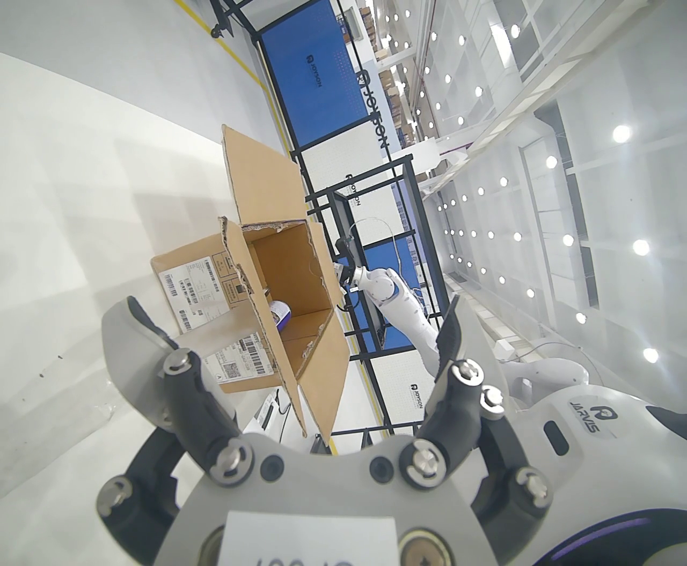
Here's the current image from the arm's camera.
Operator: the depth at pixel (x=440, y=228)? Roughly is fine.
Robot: Roughly 241 in
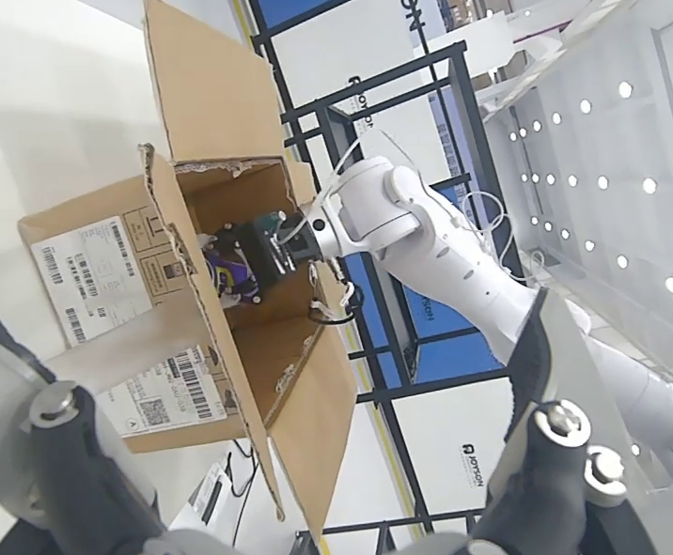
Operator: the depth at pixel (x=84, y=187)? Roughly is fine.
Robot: Roughly 18 in
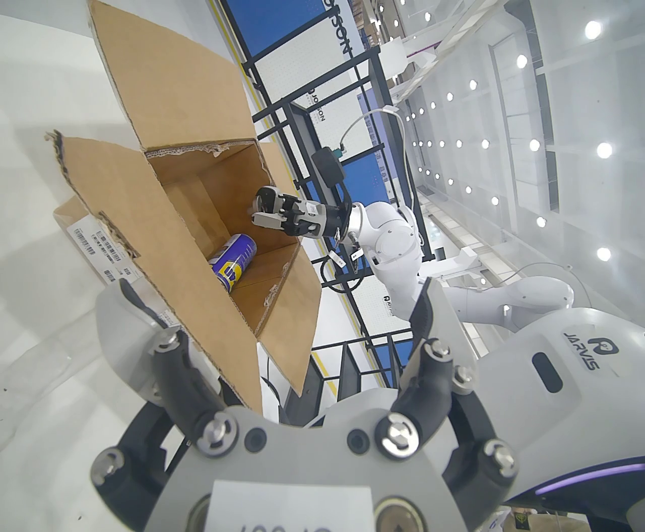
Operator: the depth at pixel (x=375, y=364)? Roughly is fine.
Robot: Roughly 146 in
